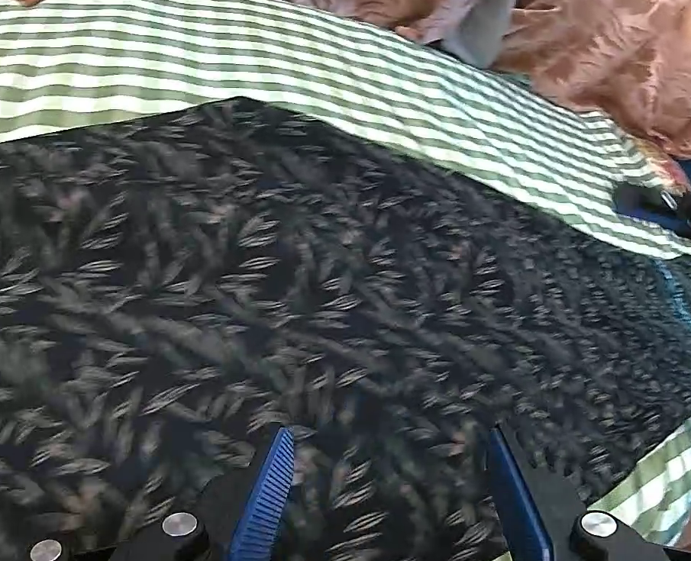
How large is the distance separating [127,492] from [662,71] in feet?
3.116

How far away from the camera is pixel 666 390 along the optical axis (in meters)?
0.268

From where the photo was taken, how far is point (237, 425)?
133 mm

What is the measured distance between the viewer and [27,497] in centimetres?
9.0

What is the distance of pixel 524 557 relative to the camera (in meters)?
0.072

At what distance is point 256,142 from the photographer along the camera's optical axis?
0.235 meters

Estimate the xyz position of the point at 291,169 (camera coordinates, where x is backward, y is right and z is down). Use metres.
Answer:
(-0.237, -0.028, -0.057)

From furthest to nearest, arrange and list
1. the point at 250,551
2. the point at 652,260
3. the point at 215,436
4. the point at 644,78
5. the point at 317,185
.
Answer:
the point at 644,78
the point at 652,260
the point at 317,185
the point at 215,436
the point at 250,551

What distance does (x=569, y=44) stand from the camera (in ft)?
1.802

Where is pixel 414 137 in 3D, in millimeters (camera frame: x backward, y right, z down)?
(-360, 53, -114)

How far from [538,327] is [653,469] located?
0.394ft

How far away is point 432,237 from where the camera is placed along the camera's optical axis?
9.75 inches

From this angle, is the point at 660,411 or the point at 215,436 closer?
the point at 215,436

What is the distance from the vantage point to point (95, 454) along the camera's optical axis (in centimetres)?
10.7

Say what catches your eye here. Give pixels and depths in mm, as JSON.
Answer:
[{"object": "green checked bedcover", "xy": [255, 62], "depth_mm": 333}, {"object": "pants", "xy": [179, 298], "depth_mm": 156}]

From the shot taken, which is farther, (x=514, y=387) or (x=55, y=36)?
(x=55, y=36)

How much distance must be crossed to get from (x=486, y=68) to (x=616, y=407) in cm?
50.8

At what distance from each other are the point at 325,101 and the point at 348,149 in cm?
10.2
